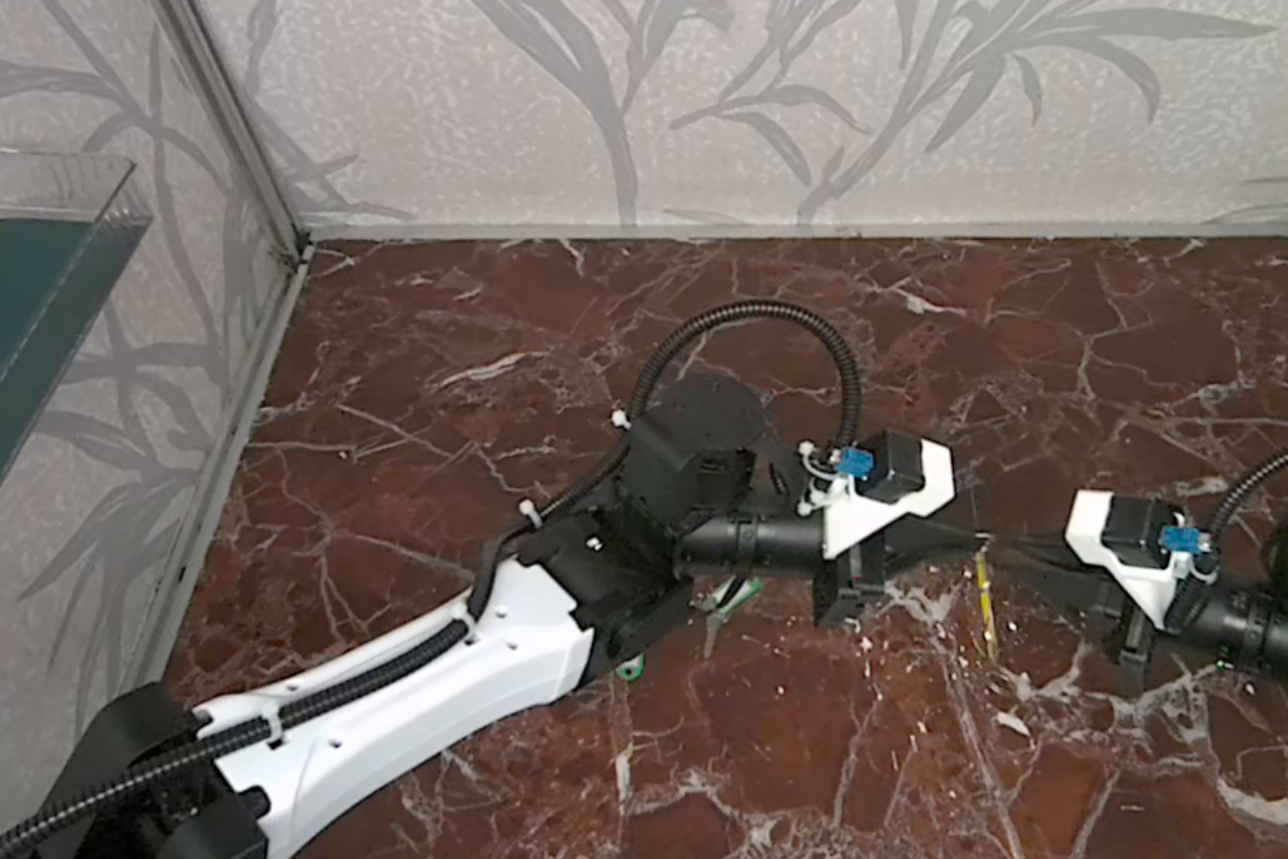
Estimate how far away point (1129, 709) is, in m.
0.894
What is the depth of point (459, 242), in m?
1.239
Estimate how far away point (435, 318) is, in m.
1.158
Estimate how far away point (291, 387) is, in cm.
110.6
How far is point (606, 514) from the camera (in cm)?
63.2
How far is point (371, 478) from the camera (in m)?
1.035
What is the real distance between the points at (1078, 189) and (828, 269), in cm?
30.3
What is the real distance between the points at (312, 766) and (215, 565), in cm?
61.9
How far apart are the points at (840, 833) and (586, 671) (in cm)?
36.0
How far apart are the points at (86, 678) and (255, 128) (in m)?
0.552
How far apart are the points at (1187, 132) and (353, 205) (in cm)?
93.4
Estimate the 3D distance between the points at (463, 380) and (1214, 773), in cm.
76.7
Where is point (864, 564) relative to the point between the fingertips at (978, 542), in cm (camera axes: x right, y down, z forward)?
-7.6, 0.2, -5.5
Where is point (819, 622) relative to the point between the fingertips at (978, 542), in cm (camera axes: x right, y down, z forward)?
-10.0, 4.3, -2.3
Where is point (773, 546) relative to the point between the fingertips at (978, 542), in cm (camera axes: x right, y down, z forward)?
-12.7, -0.6, -4.3
